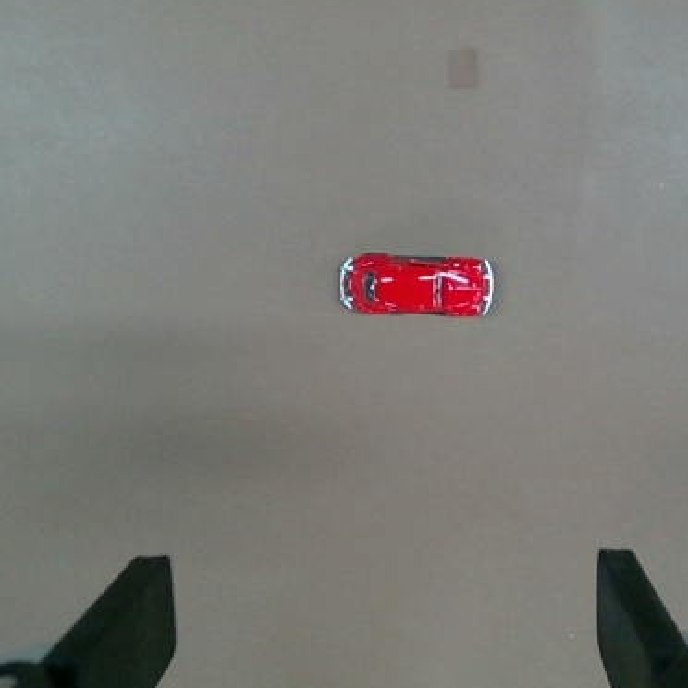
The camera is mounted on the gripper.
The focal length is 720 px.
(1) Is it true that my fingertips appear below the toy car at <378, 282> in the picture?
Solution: Yes.
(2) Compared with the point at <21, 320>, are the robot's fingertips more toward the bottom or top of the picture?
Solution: Bottom.
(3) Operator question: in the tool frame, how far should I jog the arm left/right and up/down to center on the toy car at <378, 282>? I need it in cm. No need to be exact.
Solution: Left by 3 centimetres and up by 4 centimetres.
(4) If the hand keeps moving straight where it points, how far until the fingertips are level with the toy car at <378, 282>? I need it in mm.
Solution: About 374 millimetres.
